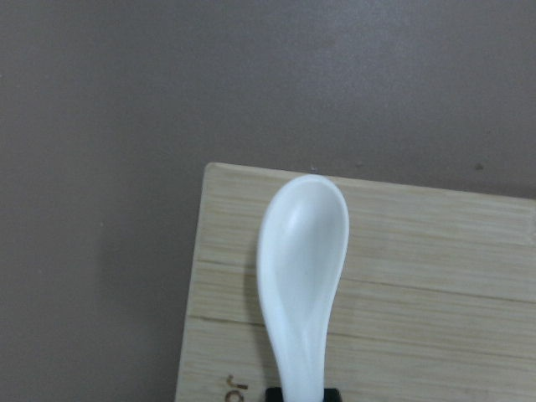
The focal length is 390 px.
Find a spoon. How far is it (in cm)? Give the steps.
Location: (301, 268)
Edges: (257, 281), (335, 293)
Apparent size = sqrt((335 - 257)**2 + (293 - 281)**2) = 79 px
Physical size ~ 3.0 cm
Distance = focal length * physical size / apparent size = 390 * 3.0 / 79 = 14.8 cm
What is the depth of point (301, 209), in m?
0.153
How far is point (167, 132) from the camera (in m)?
0.178
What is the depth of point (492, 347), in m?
0.155
